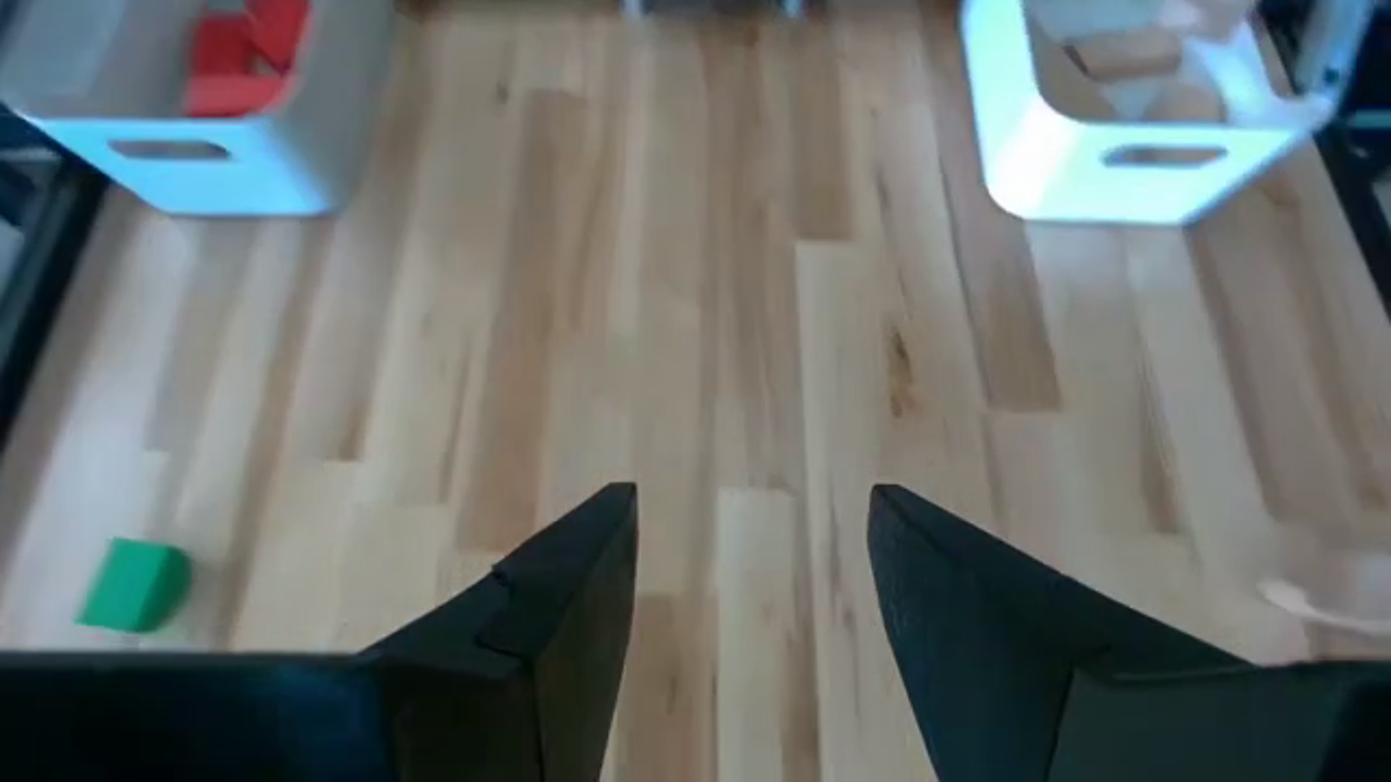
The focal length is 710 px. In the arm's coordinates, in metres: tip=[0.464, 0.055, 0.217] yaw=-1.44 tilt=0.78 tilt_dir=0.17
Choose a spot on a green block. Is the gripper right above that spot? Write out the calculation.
Green block: pixel (138, 594)
Spot straight below the gripper: (745, 654)
Offset right in the image ≈ -0.271 m
Offset up in the image ≈ 0.021 m
Image right, in the arm's axes = (cos(yaw), sin(yaw)) = (cos(-1.44), sin(-1.44)) = (0.130, -0.991)
Image up, in the arm's axes = (-sin(yaw), cos(yaw)) = (0.991, 0.130)
Move = offset right × image right + offset up × image up = -0.271 × (0.130, -0.991) + 0.021 × (0.991, 0.130) = (-0.014, 0.271) m
Goal = tip + move = (0.464, 0.055) + (-0.014, 0.271) = (0.450, 0.326) m
Distance to move = √((-0.014)² + 0.271²) = 0.271 m
Lined up (within 0.02 m)? 0.271 ≥ 0.02, so no
